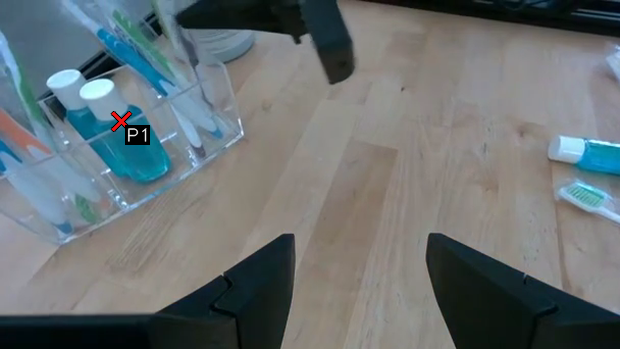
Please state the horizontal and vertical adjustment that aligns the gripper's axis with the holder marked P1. The gripper is lined up with the holder marked P1 once it moves 16.2 cm left and 1.9 cm up.
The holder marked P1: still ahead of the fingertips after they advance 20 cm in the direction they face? no
